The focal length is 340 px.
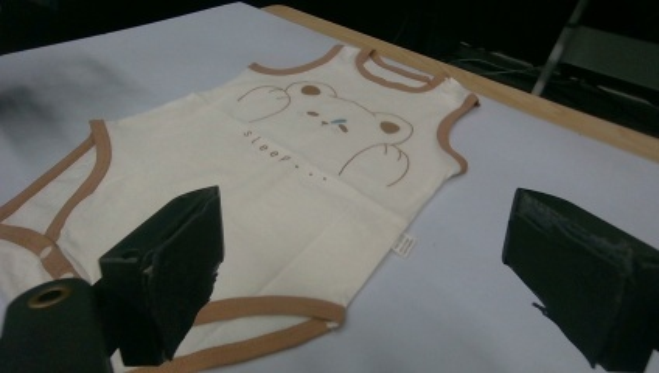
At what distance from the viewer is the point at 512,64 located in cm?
194.0

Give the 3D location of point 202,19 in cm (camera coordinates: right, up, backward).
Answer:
(-21.0, 27.8, -55.9)

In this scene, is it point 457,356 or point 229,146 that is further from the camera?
point 229,146

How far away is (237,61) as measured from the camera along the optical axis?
45.0cm

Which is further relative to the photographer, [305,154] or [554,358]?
[305,154]

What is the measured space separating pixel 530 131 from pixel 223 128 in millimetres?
323

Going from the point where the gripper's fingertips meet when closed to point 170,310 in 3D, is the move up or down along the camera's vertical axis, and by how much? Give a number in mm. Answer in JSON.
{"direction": "down", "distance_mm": 18}

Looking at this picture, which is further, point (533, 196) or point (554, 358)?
point (554, 358)

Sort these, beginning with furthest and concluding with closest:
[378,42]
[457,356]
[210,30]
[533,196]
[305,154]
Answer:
[378,42] > [210,30] > [305,154] > [457,356] > [533,196]

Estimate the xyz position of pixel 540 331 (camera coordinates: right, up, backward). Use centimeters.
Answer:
(12.8, -8.8, -20.3)

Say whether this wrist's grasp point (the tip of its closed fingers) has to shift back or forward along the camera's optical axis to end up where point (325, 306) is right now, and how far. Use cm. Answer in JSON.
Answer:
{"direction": "forward", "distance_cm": 9.4}

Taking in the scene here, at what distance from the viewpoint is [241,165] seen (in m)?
0.298

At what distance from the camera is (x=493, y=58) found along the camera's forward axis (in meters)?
1.988

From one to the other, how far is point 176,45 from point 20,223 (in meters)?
0.328

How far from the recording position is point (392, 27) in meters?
1.535

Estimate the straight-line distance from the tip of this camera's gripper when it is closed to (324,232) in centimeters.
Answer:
14.0

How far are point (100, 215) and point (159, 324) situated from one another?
23.5 centimetres

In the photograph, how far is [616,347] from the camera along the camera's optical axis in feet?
0.200

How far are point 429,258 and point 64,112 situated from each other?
0.385 metres

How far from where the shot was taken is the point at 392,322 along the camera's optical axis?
204 mm

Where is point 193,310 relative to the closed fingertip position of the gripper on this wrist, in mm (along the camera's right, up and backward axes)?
(-39, -21, 37)

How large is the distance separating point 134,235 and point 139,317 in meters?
0.016

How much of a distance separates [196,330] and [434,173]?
22.3cm

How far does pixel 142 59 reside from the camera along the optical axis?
0.444m

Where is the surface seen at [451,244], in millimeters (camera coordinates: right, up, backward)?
(90, -43, -248)

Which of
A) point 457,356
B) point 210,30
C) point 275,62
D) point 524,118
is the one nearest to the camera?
point 457,356

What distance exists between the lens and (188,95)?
1.241 ft
